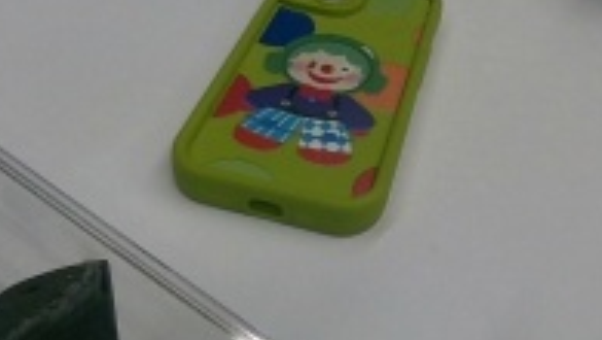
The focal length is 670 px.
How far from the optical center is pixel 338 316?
20.2cm

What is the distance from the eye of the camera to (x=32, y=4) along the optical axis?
31.5 centimetres

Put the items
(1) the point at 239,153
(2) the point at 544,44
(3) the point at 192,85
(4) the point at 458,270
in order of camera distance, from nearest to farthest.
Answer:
1. (4) the point at 458,270
2. (1) the point at 239,153
3. (3) the point at 192,85
4. (2) the point at 544,44

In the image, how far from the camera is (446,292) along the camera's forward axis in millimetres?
209

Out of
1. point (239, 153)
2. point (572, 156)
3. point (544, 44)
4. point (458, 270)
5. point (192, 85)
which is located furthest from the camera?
point (544, 44)

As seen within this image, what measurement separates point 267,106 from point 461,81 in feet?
0.291

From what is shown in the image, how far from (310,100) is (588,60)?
0.140 m

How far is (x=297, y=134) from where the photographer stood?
9.59 inches

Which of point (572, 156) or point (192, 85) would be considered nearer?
point (572, 156)

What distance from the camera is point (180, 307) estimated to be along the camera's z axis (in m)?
0.203

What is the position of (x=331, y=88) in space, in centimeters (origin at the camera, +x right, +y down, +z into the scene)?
(1.3, -3.1, 26.3)

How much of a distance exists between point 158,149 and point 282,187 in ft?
0.177

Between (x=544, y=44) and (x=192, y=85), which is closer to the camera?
(x=192, y=85)

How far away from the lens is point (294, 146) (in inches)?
9.42

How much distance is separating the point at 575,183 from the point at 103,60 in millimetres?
195

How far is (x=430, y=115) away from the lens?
0.271 m

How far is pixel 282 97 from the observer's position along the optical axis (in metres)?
0.258

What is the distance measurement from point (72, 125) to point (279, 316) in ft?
0.372

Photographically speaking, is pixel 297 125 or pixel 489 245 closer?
pixel 489 245

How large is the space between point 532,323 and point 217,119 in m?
0.130

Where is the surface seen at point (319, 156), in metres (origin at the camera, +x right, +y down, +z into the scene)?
(0.007, -0.004, 0.236)

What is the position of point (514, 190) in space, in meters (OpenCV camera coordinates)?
(0.079, 0.007, 0.243)

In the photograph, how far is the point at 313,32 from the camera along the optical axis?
0.290 metres
